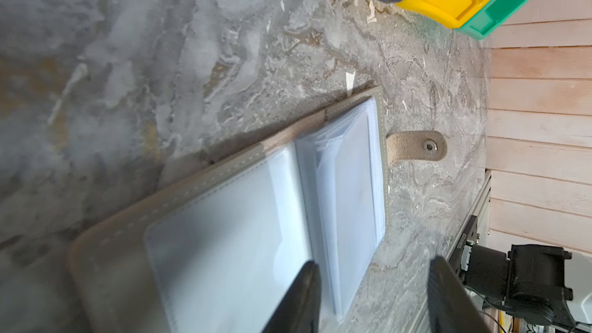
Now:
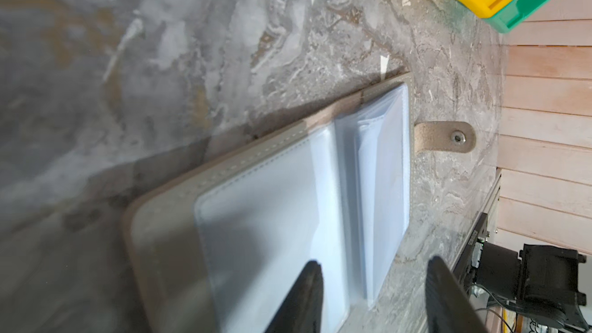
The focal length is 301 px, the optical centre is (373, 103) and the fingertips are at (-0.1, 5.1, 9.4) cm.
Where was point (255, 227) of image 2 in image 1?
[212, 249]
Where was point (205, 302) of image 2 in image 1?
[159, 324]
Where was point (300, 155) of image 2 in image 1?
[257, 176]
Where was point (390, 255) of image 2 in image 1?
[362, 266]
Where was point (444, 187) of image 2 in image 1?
[426, 194]
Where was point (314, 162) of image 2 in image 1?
[274, 182]
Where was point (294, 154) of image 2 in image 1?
[251, 176]
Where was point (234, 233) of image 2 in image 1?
[189, 255]
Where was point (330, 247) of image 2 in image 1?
[295, 262]
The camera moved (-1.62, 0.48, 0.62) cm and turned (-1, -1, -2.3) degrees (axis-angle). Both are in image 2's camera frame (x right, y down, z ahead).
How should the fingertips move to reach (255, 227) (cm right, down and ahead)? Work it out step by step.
Match in image 1: (212, 249)
Lens distortion: small
With the camera's turn undone = (212, 249) rotated by (1, 1, 2.3) degrees = (214, 235)
Disparity in x = 214 - 255 = -41 px
Pixels from centre = 214 - 373 = -159 px
Depth = (focal length * move right - pixels from centre * move ahead) / disparity = (301 * (-1.62) - (-159) * 0.62) / (-41) = (-487.62 - (-98.58)) / (-41) = -389.04 / (-41) = 9.5 cm
Right of the camera: about -3.7 cm
Down from the camera: about 3.7 cm
Offset = (right, down, depth) - fingertips = (-3.7, 3.7, 9.5) - (-0.1, 5.1, 9.4) = (-3.6, -1.4, 0.1) cm
Between the fingers? maybe
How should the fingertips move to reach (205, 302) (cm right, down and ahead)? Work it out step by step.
Match in image 1: (159, 324)
Lens distortion: small
With the camera's turn undone = (159, 324) rotated by (1, 1, 2.3) degrees = (161, 305)
Disparity in x = 161 - 205 = -44 px
Pixels from centre = 161 - 373 = -212 px
Depth = (focal length * move right - pixels from centre * move ahead) / disparity = (301 * (-1.62) - (-212) * 0.62) / (-44) = (-487.62 - (-131.44)) / (-44) = -356.18 / (-44) = 8.1 cm
Right of the camera: about -4.5 cm
Down from the camera: about 5.0 cm
Offset = (right, down, depth) - fingertips = (-4.5, 5.0, 8.1) - (-0.1, 5.1, 9.4) = (-4.4, -0.1, -1.3) cm
Between the fingers? maybe
